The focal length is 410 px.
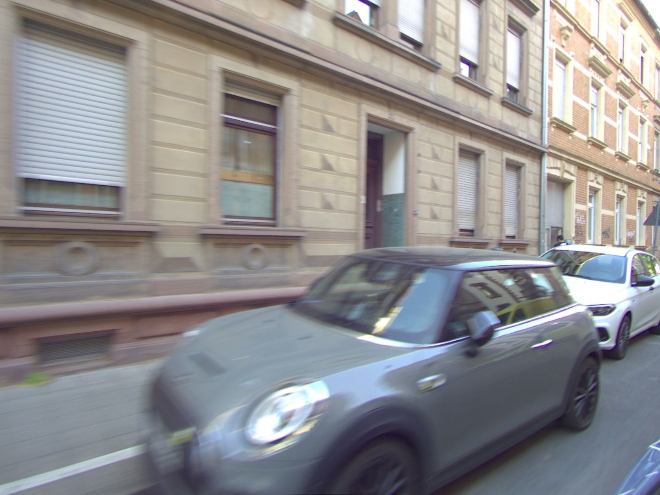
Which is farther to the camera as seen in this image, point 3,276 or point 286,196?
point 286,196

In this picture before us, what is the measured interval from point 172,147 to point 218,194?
0.77 metres

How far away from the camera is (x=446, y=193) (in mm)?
8620

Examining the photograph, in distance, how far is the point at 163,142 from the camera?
16.1 feet

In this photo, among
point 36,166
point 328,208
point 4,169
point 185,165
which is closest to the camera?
point 4,169

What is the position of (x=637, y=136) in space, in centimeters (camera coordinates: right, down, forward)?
(1330, -460, 1750)

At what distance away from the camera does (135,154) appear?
4.70m

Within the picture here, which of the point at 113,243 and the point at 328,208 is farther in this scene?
the point at 328,208

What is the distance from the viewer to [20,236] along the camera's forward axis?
4.03 metres

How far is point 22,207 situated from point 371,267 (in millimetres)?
3724

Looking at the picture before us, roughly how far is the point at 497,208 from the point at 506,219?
0.83 m

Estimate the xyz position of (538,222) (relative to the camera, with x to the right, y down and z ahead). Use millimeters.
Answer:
(5899, -668, 11474)

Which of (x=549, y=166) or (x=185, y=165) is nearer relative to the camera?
(x=185, y=165)

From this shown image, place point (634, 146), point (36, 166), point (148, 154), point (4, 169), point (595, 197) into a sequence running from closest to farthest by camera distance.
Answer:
1. point (4, 169)
2. point (36, 166)
3. point (148, 154)
4. point (595, 197)
5. point (634, 146)

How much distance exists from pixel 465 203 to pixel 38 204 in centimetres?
802

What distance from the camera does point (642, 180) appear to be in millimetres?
17614

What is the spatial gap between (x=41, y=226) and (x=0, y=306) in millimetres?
801

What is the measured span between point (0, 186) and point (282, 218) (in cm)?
329

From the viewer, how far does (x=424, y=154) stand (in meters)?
8.13

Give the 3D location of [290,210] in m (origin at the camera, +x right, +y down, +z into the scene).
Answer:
(-0.58, -0.53, 6.06)

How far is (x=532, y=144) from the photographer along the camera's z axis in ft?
35.7

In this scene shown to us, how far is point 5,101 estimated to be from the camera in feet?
12.9

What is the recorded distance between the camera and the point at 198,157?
17.0 feet
